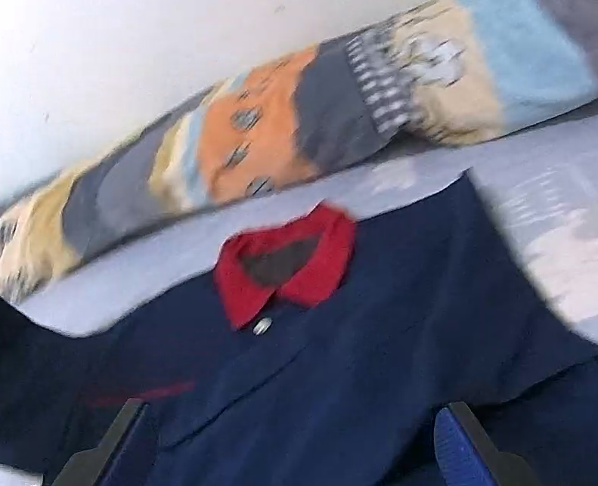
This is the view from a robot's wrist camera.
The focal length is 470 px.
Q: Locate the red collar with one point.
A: (289, 270)
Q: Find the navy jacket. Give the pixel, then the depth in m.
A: (334, 444), 0.307 m
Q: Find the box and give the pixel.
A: I can't find the box in this picture.
